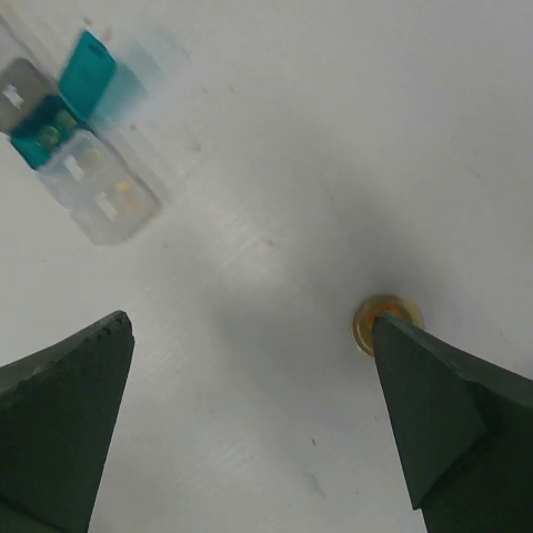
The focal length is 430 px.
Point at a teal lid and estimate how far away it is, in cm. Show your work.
Pixel: (91, 67)
Endpoints: (70, 107), (102, 44)
Apparent size = sqrt((102 - 70)^2 + (107 - 44)^2) = 71 px
Actual size ≈ 3.9 cm
Distance from the camera = focal length * actual size / apparent size = 430 * 3.9 / 71 = 23.6 cm
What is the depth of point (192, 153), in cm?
25.4
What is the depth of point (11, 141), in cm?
24.5
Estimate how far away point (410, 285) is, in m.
0.239
